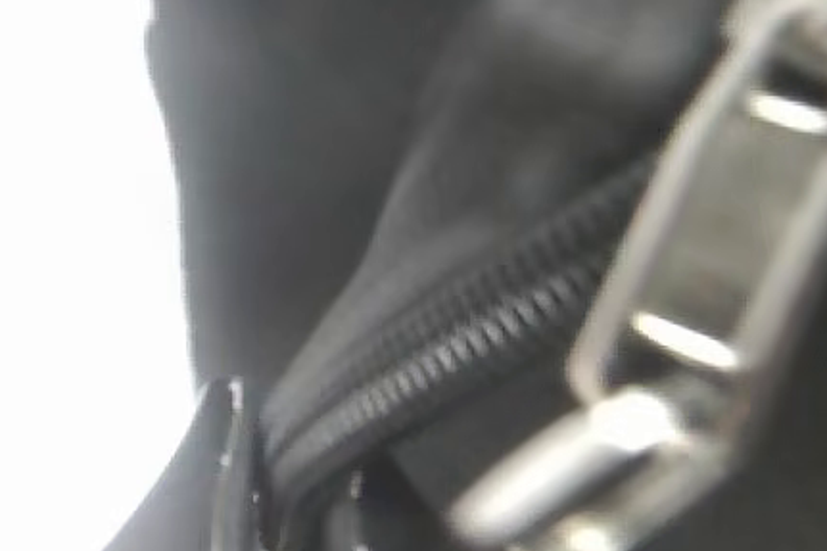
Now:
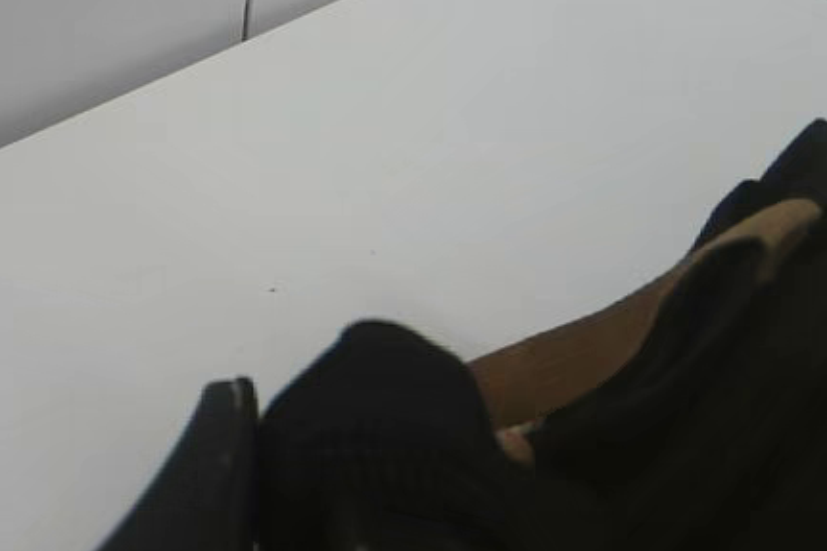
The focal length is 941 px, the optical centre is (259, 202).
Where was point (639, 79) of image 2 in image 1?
out of view
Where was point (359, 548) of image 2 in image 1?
on the gripper
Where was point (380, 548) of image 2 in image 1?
on the gripper
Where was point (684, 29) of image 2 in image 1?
out of view
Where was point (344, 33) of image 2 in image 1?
out of view
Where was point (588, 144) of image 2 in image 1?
out of view
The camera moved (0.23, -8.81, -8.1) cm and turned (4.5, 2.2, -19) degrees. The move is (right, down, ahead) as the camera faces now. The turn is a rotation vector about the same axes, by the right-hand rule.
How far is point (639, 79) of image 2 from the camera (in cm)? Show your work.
Match in image 1: out of view, so can't triangulate
Depth by eye ≈ 60.3 cm
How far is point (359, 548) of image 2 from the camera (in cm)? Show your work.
Match in image 1: it moves with the camera, so can't triangulate
Depth by eye ≈ 8.1 cm
